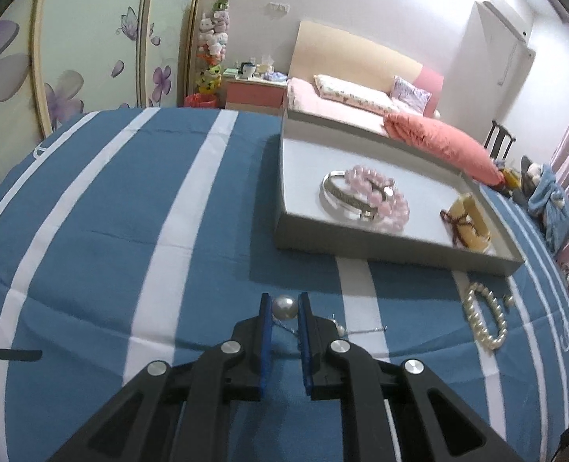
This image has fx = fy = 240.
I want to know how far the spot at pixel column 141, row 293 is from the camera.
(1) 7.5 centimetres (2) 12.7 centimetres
(2) 12.7 centimetres

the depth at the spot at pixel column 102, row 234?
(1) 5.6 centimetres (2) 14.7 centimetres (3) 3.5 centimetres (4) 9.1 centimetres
(2) 14.7 centimetres

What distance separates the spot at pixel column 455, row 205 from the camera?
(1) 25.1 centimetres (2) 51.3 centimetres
(1) 25.1 centimetres

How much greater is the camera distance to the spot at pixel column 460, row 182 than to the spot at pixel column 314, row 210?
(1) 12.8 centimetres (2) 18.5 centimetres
(1) 12.8 centimetres

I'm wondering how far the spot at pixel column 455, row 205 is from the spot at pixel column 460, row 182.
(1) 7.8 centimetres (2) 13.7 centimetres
(2) 13.7 centimetres

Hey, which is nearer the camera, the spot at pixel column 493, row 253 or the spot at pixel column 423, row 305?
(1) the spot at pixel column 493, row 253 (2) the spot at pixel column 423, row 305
(2) the spot at pixel column 423, row 305

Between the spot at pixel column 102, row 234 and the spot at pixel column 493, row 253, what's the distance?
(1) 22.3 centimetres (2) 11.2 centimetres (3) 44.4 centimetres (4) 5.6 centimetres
(3) 44.4 centimetres

